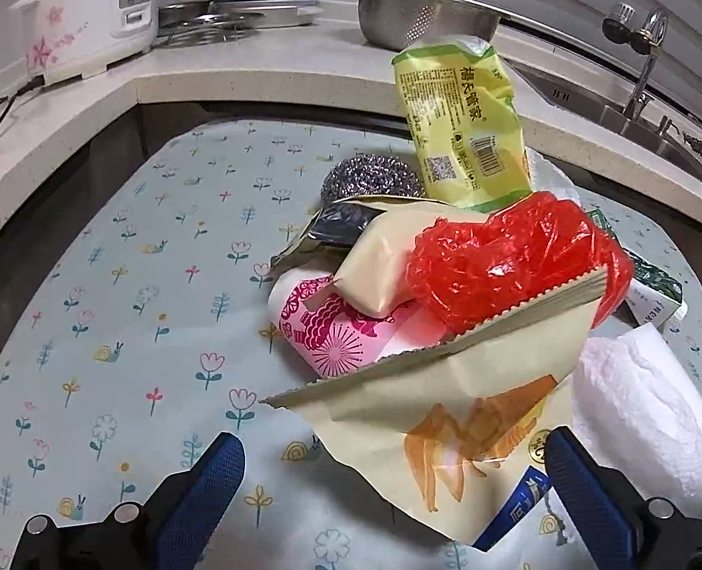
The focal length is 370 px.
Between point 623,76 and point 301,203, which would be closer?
point 301,203

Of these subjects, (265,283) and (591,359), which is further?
(265,283)

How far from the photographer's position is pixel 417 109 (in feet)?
0.889

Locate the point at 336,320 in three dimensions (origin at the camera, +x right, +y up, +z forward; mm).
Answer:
(-7, -16, 167)

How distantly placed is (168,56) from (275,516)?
605mm

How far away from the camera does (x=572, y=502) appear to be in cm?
7.6

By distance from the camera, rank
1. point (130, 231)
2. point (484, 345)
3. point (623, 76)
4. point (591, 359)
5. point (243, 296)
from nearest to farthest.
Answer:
point (484, 345) → point (591, 359) → point (243, 296) → point (130, 231) → point (623, 76)

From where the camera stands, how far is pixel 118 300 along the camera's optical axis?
0.737 feet

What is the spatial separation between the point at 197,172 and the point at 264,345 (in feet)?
0.740

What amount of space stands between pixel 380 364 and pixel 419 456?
1.58 inches

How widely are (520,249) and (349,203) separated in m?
0.093

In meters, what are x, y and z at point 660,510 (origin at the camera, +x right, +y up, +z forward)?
(0.068, -0.049, 0.050)

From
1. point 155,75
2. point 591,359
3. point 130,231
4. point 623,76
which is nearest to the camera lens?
point 591,359

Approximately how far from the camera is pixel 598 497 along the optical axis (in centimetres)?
6.3

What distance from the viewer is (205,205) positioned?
0.303m

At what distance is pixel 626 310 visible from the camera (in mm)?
257

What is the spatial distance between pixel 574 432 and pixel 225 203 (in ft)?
1.021

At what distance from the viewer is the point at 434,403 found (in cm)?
10.8

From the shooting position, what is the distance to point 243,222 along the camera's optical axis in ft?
0.948

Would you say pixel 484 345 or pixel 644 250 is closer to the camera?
pixel 484 345

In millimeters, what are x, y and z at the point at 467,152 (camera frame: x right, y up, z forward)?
(88, 105, 271)

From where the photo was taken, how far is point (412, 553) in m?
0.135

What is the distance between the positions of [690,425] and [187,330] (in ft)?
1.040
